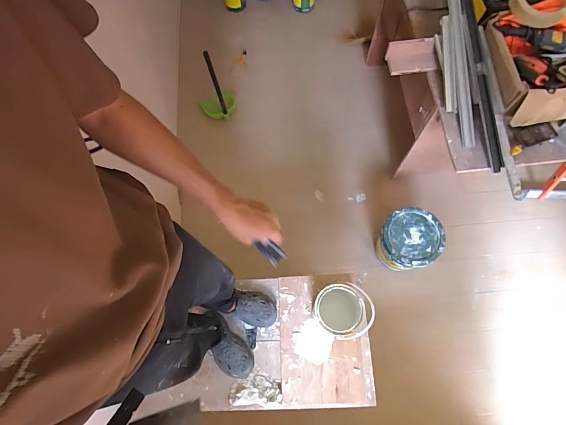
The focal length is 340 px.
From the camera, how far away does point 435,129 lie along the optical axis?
1.49 meters

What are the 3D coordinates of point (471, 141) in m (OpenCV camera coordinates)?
(0.736, -0.277, 1.341)

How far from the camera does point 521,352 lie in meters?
1.77

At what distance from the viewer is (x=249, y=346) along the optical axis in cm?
125.2

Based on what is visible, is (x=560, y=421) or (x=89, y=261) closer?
(x=89, y=261)

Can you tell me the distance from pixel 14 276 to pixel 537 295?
2263mm

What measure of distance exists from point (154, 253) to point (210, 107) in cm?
190.1

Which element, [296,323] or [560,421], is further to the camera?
[560,421]

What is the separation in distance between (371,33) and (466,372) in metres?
1.99

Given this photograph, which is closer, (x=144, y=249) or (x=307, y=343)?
(x=144, y=249)

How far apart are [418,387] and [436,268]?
1.993 ft

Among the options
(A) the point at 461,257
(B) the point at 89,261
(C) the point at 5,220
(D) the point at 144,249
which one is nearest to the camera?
(C) the point at 5,220

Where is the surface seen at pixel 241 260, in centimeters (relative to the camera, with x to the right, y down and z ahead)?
(-23.4, 26.9, 192.0)

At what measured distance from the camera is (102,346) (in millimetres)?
325

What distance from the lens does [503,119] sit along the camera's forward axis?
1327 millimetres

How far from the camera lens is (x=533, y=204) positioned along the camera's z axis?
76.52 inches

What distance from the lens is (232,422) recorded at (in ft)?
5.25

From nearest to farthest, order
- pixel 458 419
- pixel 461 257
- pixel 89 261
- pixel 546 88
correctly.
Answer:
1. pixel 89 261
2. pixel 546 88
3. pixel 458 419
4. pixel 461 257

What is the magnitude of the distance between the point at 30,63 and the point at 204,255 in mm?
477

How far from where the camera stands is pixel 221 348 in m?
1.17

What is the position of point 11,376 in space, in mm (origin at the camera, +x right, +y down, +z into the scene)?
(-219, 132, 275)

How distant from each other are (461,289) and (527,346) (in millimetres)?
420

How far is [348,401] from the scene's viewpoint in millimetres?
1175
